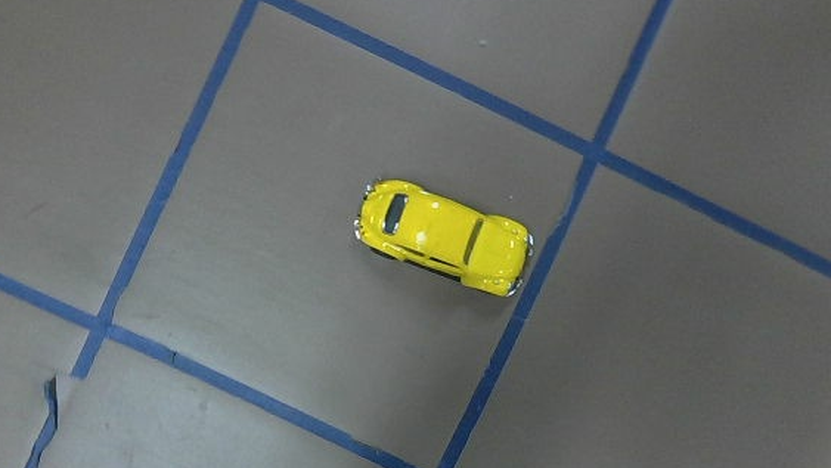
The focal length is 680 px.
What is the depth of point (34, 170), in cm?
44.4
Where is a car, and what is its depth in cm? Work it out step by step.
Pixel: (412, 225)
Edges: (362, 206), (526, 265)
Size in pixels = sqrt((526 - 362)^2 + (265 - 206)^2) = 174 px
True size ≈ 10.9 cm
Depth = focal length * true size / size in pixels = 680 * 10.9 / 174 = 42.6 cm
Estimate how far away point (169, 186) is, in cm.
44.4
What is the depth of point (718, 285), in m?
0.448
